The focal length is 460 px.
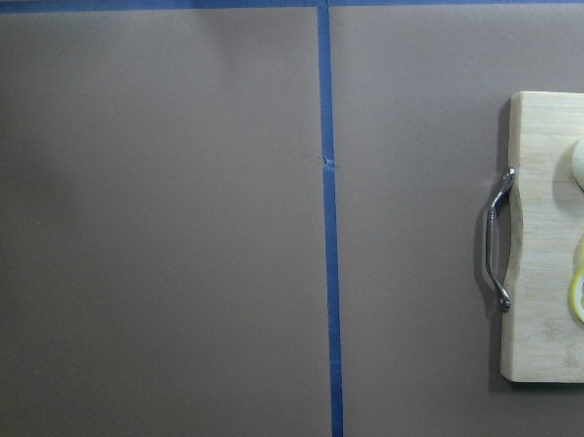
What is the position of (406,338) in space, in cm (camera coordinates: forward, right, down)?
(38.5, 9.7, 10.1)

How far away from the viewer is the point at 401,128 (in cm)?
38.1

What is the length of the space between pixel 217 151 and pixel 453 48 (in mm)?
214

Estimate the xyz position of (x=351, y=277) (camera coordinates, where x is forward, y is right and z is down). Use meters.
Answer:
(0.383, 0.050, 0.049)

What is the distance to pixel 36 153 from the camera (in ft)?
1.229

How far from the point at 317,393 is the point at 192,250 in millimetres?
159

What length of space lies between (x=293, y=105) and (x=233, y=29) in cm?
7.9

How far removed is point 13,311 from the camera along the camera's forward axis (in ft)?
1.237

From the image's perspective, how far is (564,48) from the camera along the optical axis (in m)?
0.382

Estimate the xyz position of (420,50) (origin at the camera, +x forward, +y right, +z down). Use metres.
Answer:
(0.380, 0.107, -0.140)

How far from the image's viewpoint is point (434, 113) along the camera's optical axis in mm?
381

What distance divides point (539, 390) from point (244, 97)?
1.154 ft

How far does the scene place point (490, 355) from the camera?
0.386 metres

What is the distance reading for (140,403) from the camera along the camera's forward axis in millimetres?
381

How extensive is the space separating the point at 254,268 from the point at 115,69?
19.9 cm

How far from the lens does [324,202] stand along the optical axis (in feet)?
1.250

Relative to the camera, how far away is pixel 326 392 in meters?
0.384

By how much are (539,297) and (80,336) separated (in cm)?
37.8
